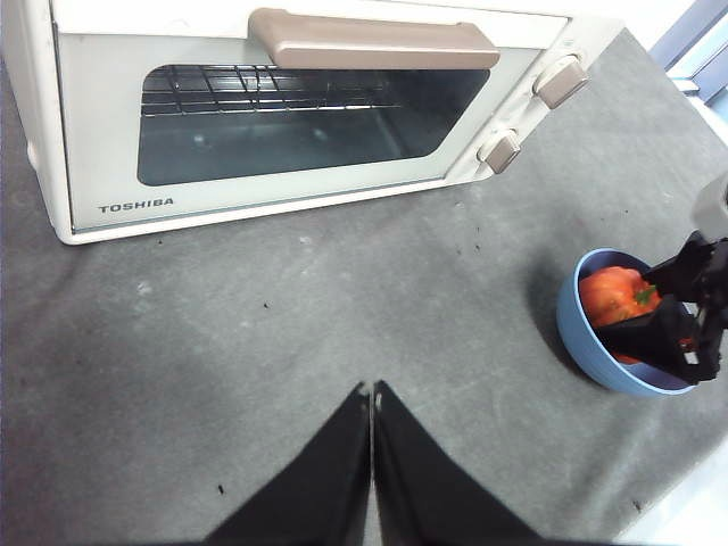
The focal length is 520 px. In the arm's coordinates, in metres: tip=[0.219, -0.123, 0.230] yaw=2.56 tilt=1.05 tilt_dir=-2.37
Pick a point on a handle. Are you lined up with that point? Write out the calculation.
Handle: at (297, 40)
Going straight down, the gripper lands at: (242, 539)
Gap right in the image ≈ -0.031 m, after correcting for the viewing angle (in raw pixels, the point is right of the landing spot)
Gap up in the image ≈ 0.155 m
Image right, in the arm's axes = (cos(yaw), sin(yaw)) = (cos(2.56), sin(2.56)) = (-0.836, 0.549)
Image up, in the arm's axes = (-sin(yaw), cos(yaw)) = (-0.549, -0.836)
Move = gap right × image right + gap up × image up = -0.031 × (-0.836, 0.549) + 0.155 × (-0.549, -0.836) = (-0.059, -0.147) m
Goal = tip + move = (0.219, -0.123) + (-0.059, -0.147) = (0.160, -0.270) m
Length of the move = √((-0.059)² + (-0.147)²) = 0.158 m
Lined up (within 0.02 m)? 0.158 ≥ 0.02, so no
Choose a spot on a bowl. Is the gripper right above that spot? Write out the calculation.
Bowl: at (605, 366)
Going straight down, the gripper lands at: (242, 539)
Gap right in the image ≈ 0.259 m
Gap up in the image ≈ 0.132 m
Image right, in the arm's axes = (cos(yaw), sin(yaw)) = (cos(2.56), sin(2.56)) = (-0.836, 0.549)
Image up, in the arm's axes = (-sin(yaw), cos(yaw)) = (-0.549, -0.836)
Move = gap right × image right + gap up × image up = 0.259 × (-0.836, 0.549) + 0.132 × (-0.549, -0.836) = (-0.289, 0.032) m
Goal = tip + move = (0.219, -0.123) + (-0.289, 0.032) = (-0.070, -0.091) m
Length of the move = √((-0.289)² + 0.032²) = 0.291 m
Lined up (within 0.02 m)? 0.291 ≥ 0.02, so no
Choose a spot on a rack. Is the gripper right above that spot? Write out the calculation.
Rack: at (216, 88)
Going straight down, the gripper lands at: (242, 539)
Gap right in the image ≈ -0.075 m
Gap up in the image ≈ 0.301 m
Image right, in the arm's axes = (cos(yaw), sin(yaw)) = (cos(2.56), sin(2.56)) = (-0.836, 0.549)
Image up, in the arm's axes = (-sin(yaw), cos(yaw)) = (-0.549, -0.836)
Move = gap right × image right + gap up × image up = -0.075 × (-0.836, 0.549) + 0.301 × (-0.549, -0.836) = (-0.103, -0.293) m
Goal = tip + move = (0.219, -0.123) + (-0.103, -0.293) = (0.116, -0.416) m
Length of the move = √((-0.103)² + (-0.293)²) = 0.311 m
Lined up (within 0.02 m)? 0.311 ≥ 0.02, so no
